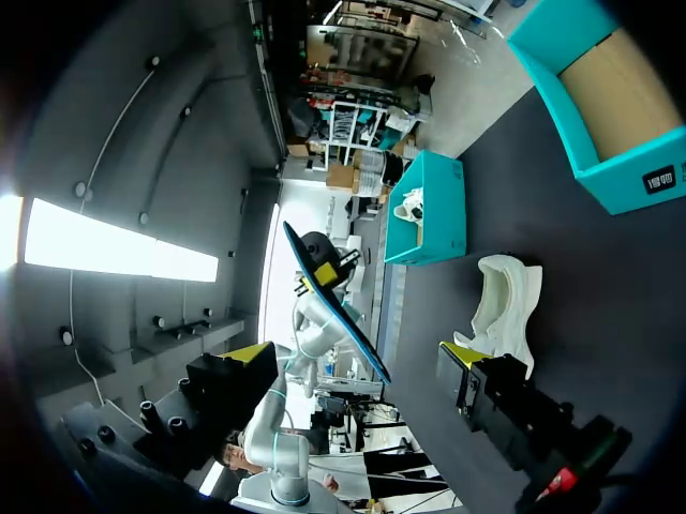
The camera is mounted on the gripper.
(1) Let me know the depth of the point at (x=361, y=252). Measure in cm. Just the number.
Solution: 246.6
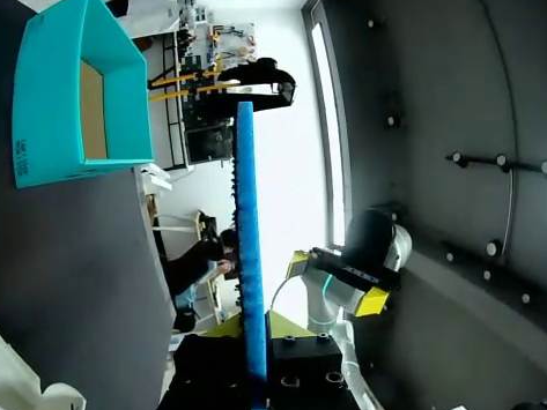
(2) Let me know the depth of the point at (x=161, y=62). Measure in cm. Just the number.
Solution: 255.5
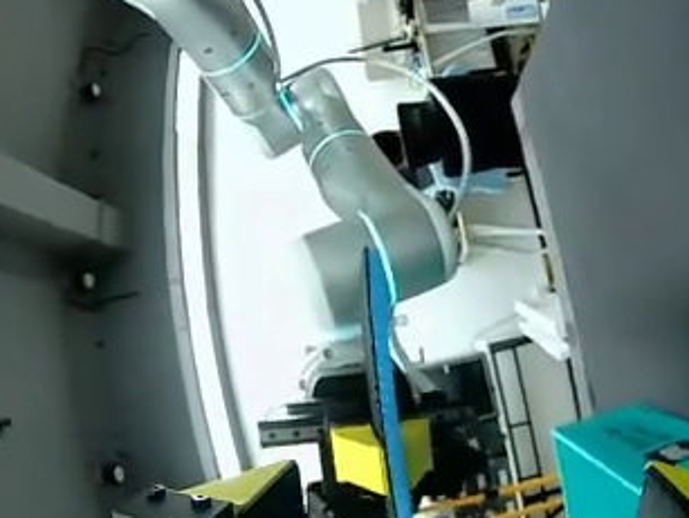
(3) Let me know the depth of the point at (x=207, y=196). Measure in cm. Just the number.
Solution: 355.8
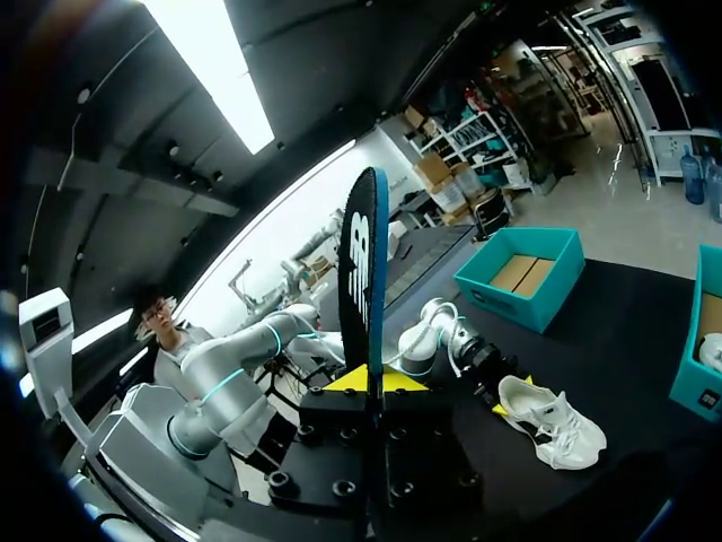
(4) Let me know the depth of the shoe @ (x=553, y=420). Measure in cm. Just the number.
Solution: 26.3
